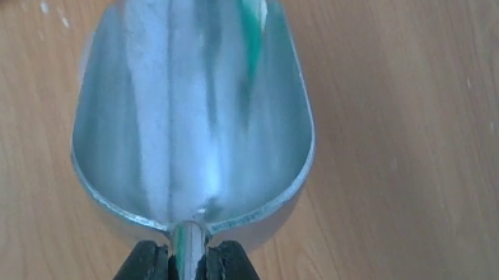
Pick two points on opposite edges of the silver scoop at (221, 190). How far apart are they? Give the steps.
Real span ≈ 4.4 cm
Edges: (93, 197), (300, 186)
Apparent span = √((300 - 93)² + (197 - 186)²) = 207 px
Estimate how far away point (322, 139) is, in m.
0.34
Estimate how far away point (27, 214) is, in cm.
29.3
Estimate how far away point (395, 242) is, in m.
0.34
